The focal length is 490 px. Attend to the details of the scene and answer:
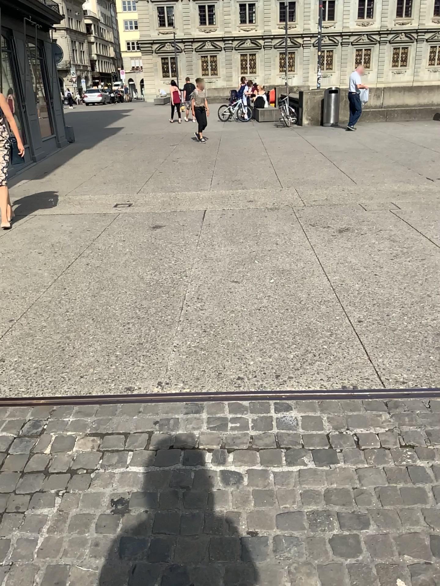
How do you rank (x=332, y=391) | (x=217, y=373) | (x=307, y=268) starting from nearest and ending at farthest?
(x=332, y=391)
(x=217, y=373)
(x=307, y=268)

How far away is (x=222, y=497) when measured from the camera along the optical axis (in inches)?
73.1

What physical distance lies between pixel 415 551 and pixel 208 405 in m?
1.10

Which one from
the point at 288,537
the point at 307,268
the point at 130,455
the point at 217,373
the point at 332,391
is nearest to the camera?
the point at 288,537

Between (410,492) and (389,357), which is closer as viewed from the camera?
(410,492)

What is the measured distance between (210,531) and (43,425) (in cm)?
101

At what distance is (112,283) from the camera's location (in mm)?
4070

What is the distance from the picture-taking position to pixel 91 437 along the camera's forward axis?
7.21ft

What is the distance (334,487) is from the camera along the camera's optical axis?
1.88m

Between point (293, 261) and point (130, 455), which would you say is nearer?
point (130, 455)

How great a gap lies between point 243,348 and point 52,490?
1.38 metres

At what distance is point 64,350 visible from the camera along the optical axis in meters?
3.00

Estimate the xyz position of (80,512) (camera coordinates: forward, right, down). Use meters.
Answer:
(1.81, -0.52, 0.84)

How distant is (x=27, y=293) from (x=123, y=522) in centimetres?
265

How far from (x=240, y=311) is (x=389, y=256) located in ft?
5.83

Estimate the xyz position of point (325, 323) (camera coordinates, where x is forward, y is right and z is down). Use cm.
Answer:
(323, 71, 24)

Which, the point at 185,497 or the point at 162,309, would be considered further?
the point at 162,309

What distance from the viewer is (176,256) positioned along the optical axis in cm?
470

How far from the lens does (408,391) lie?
2436 millimetres

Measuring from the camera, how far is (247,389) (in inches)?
100

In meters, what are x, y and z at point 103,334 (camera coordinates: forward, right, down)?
(3.19, -0.76, 0.31)

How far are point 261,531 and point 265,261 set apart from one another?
3.00 metres

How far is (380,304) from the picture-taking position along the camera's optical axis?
3486 mm
